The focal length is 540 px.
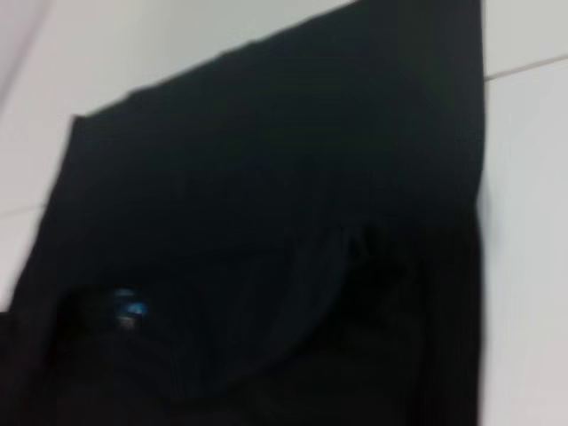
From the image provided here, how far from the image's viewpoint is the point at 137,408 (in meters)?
0.415

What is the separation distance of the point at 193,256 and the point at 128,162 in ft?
0.610

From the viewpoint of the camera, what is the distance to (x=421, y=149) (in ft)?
1.238

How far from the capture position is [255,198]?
452 millimetres

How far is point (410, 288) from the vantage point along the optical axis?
0.333 m

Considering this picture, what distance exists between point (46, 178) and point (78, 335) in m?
0.270

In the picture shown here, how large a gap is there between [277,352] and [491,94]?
22.7 centimetres

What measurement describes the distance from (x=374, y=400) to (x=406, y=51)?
0.267 metres

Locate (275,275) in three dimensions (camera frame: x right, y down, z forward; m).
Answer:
(-0.010, 0.045, 0.400)

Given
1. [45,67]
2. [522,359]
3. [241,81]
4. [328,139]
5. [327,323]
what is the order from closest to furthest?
[522,359] → [327,323] → [328,139] → [241,81] → [45,67]

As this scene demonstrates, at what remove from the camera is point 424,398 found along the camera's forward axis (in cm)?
30.1

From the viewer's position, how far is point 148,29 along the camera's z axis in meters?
0.714

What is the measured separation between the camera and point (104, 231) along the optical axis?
55.7 cm

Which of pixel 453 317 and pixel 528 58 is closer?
pixel 453 317

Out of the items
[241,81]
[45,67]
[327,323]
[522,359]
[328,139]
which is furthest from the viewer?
[45,67]

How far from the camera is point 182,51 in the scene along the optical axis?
636 mm

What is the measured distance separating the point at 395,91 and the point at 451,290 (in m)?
0.169

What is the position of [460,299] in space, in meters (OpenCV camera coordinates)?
(0.100, 0.049, 0.315)

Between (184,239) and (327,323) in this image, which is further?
(184,239)

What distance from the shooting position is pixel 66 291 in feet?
1.778

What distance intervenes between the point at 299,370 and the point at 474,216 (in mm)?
148

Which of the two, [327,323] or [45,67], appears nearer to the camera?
[327,323]

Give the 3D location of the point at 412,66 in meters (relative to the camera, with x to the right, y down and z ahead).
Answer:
(0.095, -0.115, 0.417)
